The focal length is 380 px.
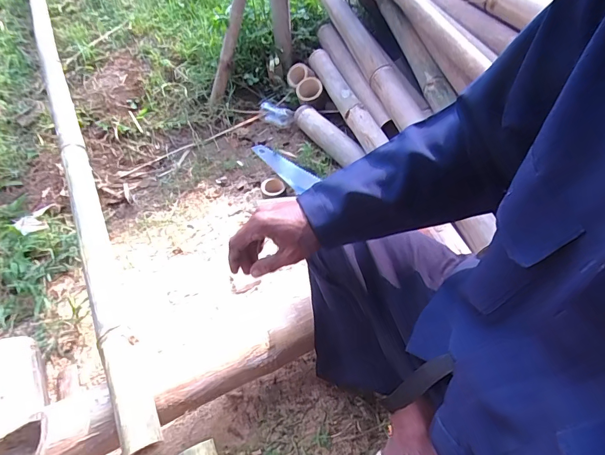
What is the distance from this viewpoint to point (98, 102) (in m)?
1.173

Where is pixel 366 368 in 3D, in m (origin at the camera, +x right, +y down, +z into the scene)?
(0.105, 0.230, 0.623)

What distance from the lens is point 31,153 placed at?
1066 millimetres

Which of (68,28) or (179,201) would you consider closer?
(179,201)

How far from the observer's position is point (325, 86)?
110.1cm

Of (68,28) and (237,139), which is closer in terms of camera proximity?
(237,139)

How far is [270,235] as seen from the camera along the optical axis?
0.438 metres

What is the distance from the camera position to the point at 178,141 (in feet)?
3.693

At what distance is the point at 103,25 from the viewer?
138.8 cm

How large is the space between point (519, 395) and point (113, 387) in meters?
0.450

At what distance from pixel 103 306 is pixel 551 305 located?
1.800 feet

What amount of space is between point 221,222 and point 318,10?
0.842 m

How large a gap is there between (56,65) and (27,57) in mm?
379

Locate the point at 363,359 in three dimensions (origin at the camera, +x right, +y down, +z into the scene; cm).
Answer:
(10.2, 21.9, 63.2)

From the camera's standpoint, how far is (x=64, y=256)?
855 millimetres

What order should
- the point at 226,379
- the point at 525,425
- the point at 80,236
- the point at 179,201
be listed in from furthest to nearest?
the point at 179,201 > the point at 80,236 > the point at 226,379 > the point at 525,425

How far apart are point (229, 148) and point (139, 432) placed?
81.6 centimetres

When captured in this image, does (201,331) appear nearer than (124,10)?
Yes

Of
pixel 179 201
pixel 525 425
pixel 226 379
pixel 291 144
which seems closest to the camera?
pixel 525 425

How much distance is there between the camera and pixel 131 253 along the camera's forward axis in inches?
34.29

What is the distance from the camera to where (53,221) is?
0.941 metres

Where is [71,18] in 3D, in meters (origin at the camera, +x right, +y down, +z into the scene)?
(-0.905, -0.817, 1.490)

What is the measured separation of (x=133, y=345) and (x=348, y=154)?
69.7 centimetres
